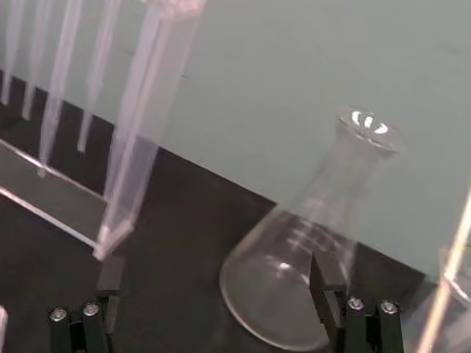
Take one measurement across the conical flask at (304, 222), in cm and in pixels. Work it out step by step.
True span ~ 15.2 cm
Edge pixels: (261, 340), (345, 110)
Span in pixels = sqrt((345 - 261)**2 + (340 - 110)**2) = 245 px
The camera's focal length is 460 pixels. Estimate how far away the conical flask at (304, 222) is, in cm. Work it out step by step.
Distance from the camera = focal length * true span / span in pixels = 460 * 15.2 / 245 = 28.5 cm
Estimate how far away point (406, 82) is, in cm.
59.9
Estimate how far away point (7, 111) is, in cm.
42.7
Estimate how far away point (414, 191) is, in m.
0.64
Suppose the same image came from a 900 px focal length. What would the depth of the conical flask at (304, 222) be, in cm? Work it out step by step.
Distance from the camera = focal length * true span / span in pixels = 900 * 15.2 / 245 = 55.8 cm
